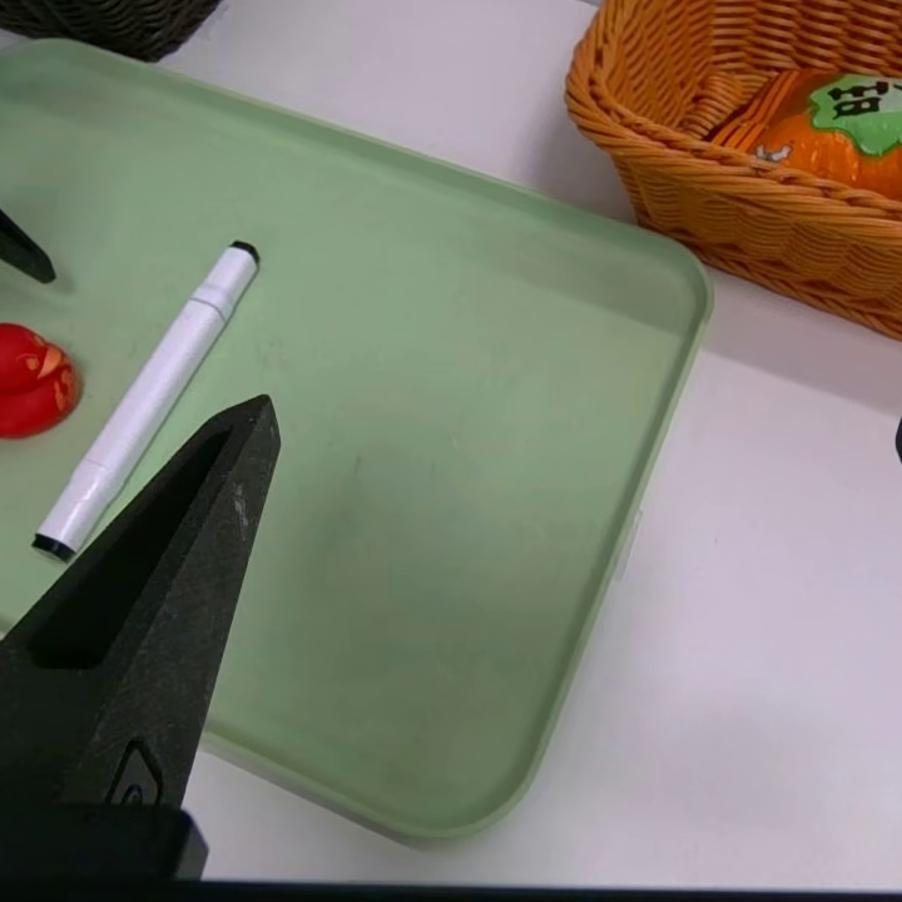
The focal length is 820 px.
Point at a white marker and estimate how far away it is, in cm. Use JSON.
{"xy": [99, 477], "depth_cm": 30.0}
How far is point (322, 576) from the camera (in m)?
0.30
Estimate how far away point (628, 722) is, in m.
0.28
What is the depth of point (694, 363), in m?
0.35
